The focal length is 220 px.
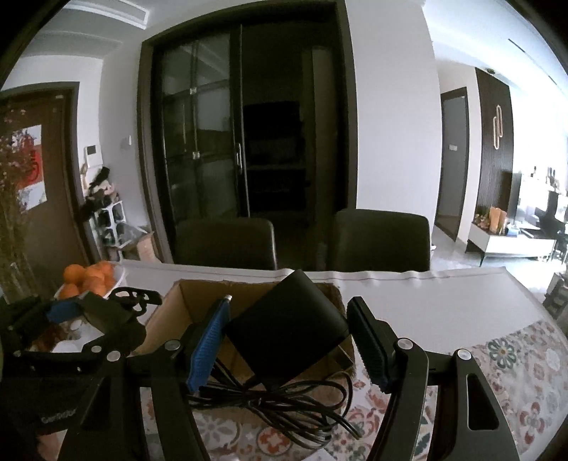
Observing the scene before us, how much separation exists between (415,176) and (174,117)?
176.5 centimetres

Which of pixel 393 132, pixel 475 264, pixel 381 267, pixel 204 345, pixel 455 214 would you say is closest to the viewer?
pixel 204 345

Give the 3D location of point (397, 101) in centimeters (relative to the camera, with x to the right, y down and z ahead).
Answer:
(67.2, -87.6, 100.5)

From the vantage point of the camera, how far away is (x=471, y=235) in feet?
6.317

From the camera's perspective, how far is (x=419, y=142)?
1098 mm

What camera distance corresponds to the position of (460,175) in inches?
88.57

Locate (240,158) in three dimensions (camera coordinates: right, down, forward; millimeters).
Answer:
(-313, -576, 1375)

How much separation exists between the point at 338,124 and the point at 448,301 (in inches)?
52.53

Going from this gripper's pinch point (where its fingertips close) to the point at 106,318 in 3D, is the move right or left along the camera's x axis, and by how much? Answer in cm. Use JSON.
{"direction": "left", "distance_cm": 12.9}

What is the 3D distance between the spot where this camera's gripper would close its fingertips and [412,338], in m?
0.359

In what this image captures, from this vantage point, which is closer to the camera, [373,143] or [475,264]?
[373,143]

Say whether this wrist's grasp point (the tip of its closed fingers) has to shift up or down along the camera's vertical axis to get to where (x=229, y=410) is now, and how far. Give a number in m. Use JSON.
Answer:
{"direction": "down", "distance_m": 0.202}

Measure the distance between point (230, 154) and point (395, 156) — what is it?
108.8 centimetres

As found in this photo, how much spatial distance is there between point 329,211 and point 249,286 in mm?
1399

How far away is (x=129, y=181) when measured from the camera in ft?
4.648

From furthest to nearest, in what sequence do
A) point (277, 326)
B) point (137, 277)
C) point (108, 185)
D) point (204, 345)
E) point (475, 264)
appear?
point (475, 264)
point (108, 185)
point (137, 277)
point (277, 326)
point (204, 345)

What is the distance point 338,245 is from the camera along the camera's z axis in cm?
75.2

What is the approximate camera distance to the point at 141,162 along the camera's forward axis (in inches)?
52.89

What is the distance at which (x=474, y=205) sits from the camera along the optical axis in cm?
189.8

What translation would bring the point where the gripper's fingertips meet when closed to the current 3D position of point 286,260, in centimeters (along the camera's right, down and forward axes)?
(-1.0, 9.9, 165.1)

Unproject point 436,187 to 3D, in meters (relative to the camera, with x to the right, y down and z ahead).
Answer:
(1.016, -0.384, 1.202)

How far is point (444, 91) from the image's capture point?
1991 mm

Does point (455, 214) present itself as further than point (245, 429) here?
Yes

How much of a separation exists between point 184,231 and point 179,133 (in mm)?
1114

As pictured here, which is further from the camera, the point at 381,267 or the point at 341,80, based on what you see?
the point at 341,80

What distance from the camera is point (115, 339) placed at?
3.65 inches

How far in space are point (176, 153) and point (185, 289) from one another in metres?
1.517
